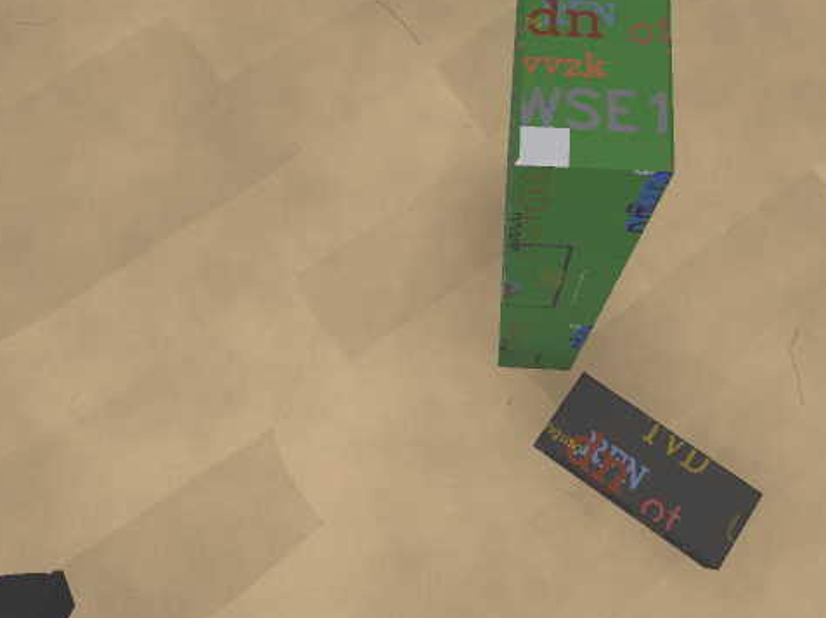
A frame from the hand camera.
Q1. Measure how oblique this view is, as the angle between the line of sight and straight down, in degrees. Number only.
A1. 17

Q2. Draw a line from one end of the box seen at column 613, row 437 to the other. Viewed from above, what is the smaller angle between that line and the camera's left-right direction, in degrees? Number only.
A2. 37

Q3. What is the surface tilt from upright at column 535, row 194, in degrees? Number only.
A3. 0

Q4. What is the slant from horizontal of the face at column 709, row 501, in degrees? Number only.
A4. 0

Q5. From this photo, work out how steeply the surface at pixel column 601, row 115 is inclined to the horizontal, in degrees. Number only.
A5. 0

